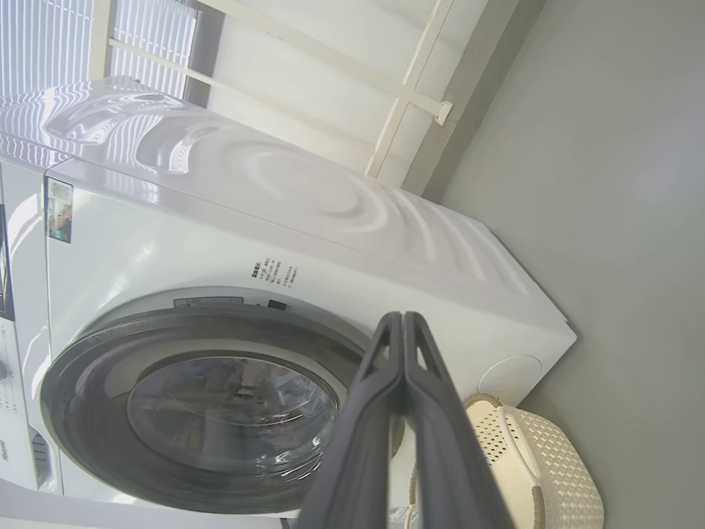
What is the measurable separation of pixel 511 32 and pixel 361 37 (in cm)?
45.8

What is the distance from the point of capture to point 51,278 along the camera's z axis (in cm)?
43.3

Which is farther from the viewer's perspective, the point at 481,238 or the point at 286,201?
the point at 481,238

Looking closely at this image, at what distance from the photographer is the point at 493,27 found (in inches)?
43.62

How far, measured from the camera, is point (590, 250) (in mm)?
587

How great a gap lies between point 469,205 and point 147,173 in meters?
0.851

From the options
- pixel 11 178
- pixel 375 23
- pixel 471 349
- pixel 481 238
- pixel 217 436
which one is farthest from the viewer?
pixel 375 23

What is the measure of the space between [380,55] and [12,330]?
1182 millimetres

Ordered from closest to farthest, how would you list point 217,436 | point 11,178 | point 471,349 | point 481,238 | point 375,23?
point 11,178
point 471,349
point 217,436
point 481,238
point 375,23

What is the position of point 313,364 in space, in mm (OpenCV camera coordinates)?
(-49, 124, 445)

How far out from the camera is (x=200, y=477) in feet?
2.038

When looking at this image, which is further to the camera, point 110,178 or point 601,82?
point 601,82

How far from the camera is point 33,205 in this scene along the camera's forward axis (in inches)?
15.61

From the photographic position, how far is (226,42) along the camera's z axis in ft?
3.902

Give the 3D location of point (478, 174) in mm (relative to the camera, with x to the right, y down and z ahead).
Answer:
(378, -272, 1070)

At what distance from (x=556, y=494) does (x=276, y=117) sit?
4.206 feet

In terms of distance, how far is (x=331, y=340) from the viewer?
1.465 ft

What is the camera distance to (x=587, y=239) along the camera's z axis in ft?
1.978

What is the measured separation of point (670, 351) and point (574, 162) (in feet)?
1.430

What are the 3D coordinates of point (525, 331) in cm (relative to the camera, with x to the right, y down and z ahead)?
(25.8, 10.0, 50.8)

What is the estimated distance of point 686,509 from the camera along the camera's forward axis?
0.326 m

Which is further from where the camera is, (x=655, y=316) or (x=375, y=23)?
(x=375, y=23)

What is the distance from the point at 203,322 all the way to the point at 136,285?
8.8cm
